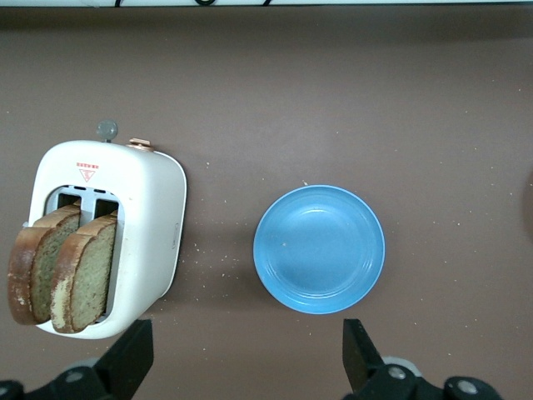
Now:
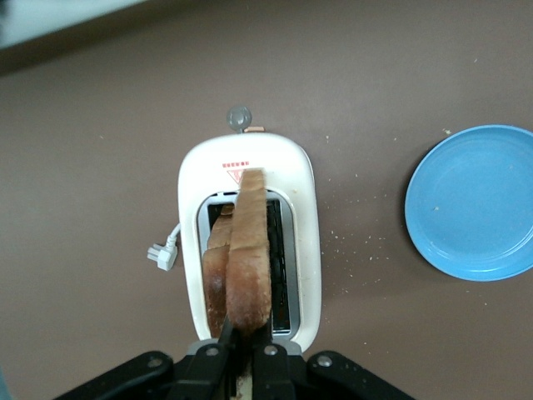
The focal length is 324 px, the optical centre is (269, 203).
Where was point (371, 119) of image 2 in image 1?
[247, 157]
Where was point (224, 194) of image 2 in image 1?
[74, 188]
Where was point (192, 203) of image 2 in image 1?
[45, 189]
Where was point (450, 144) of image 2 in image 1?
[303, 193]
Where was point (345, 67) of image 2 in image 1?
[235, 109]
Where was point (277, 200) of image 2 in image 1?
[117, 203]
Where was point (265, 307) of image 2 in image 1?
moved
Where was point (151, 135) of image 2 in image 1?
[55, 122]
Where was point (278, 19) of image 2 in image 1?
[189, 56]
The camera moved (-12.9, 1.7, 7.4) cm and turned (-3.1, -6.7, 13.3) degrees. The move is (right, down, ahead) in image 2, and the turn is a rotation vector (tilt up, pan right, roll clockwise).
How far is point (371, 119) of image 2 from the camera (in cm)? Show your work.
Same point in image 1: (247, 157)
Lens distortion: small
With the camera's turn undone = (247, 157) rotated by (3.1, 6.7, -13.3) degrees = (272, 141)
Disparity in x = 272 - 371 = -99 px
Pixels from centre = 272 - 269 = 3 px
Depth = (focal length * move right - pixels from centre * move ahead) / disparity = (324 * (-12.9) - 3 * 7.4) / (-99) = (-4179.6 - 22.2) / (-99) = -4201.8 / (-99) = 42.4 cm
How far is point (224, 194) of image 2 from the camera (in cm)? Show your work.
Same point in image 1: (74, 188)
Lens distortion: small
With the camera's turn undone = (74, 188) rotated by (3.1, 6.7, -13.3) degrees = (122, 210)
Disparity in x = 122 - 224 = -102 px
Pixels from centre = 122 - 269 = -147 px
Depth = (focal length * move right - pixels from centre * move ahead) / disparity = (324 * (-12.9) - (-147) * 7.4) / (-102) = (-4179.6 - (-1087.8)) / (-102) = -3091.8 / (-102) = 30.3 cm
